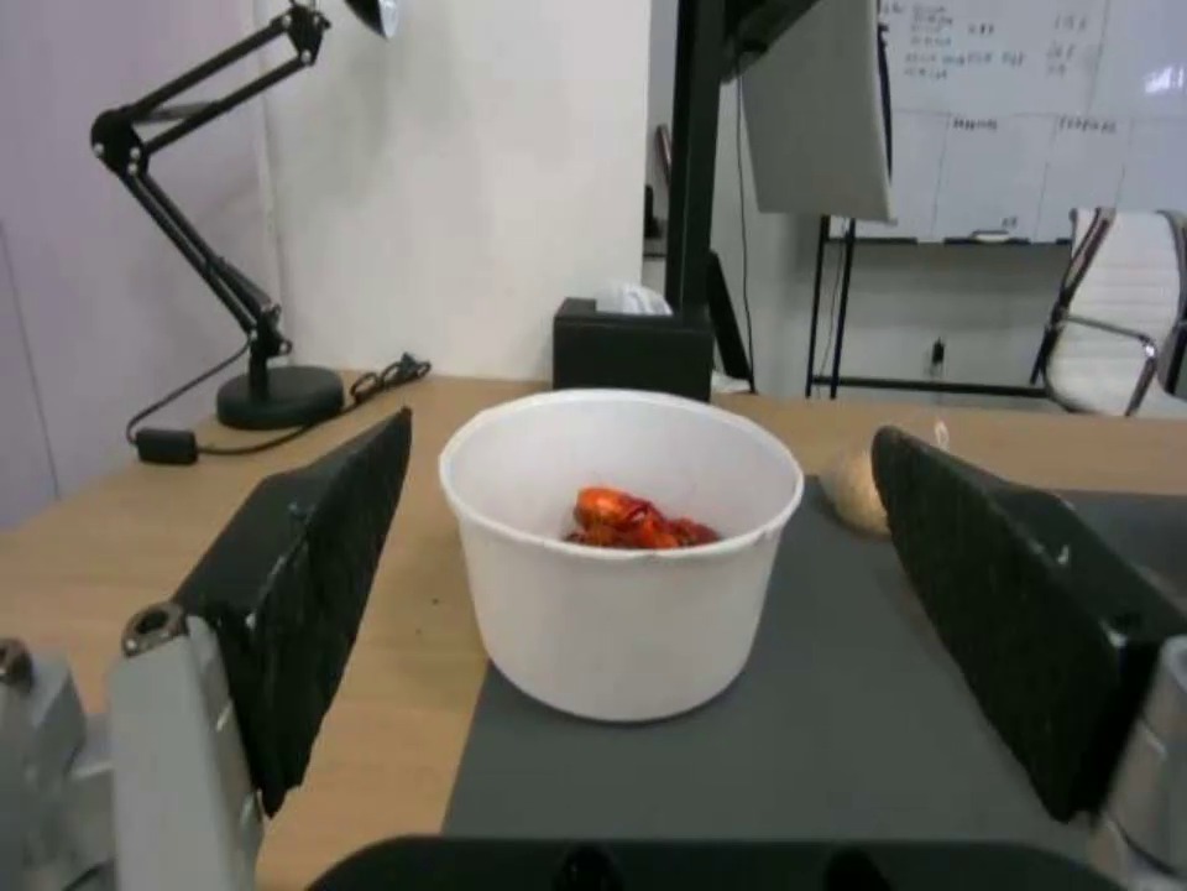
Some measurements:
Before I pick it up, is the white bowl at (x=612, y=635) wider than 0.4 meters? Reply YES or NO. NO
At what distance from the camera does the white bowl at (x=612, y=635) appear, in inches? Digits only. 12.2
